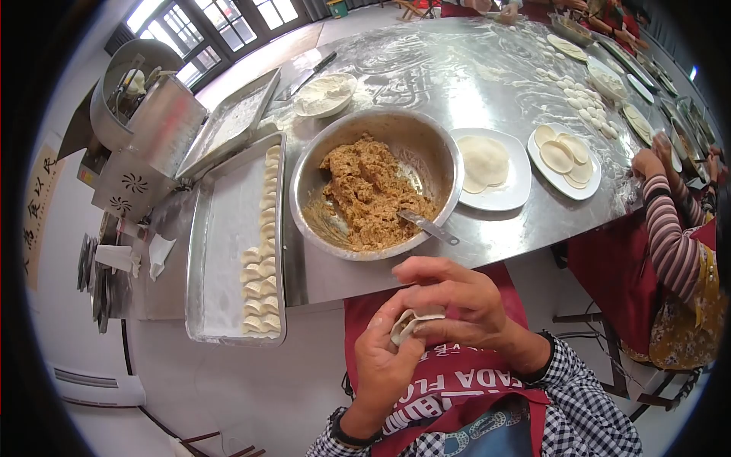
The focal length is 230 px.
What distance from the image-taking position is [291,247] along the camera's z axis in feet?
1.476

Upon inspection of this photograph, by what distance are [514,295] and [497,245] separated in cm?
13.9

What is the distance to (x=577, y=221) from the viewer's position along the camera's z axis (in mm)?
324

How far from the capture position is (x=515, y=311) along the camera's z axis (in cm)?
37.6

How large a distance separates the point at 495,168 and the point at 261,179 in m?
0.515

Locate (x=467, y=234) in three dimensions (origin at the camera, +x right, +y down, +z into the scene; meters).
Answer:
(0.148, -0.005, 0.373)

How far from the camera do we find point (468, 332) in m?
0.187

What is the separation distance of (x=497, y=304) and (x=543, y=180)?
1.063 feet

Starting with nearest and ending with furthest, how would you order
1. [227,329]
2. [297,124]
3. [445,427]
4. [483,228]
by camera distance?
1. [445,427]
2. [483,228]
3. [227,329]
4. [297,124]

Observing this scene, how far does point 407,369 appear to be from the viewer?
0.179 metres

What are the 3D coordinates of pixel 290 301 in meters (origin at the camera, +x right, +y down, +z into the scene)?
(-0.177, 0.127, 0.427)

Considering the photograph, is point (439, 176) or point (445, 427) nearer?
point (445, 427)

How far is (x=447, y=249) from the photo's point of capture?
379 mm

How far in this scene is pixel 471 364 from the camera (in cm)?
26.3

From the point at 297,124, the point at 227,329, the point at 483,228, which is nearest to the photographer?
the point at 483,228

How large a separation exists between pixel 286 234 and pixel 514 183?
17.90 inches

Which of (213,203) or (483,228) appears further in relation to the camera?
(213,203)

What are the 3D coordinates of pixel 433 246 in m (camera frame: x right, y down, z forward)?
(0.092, 0.016, 0.388)

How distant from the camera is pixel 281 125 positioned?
0.536 metres

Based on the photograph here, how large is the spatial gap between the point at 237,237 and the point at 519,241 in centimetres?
58.8

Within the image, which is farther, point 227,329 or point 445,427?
point 227,329

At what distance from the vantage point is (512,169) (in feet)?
1.225

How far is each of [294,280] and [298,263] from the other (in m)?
0.036
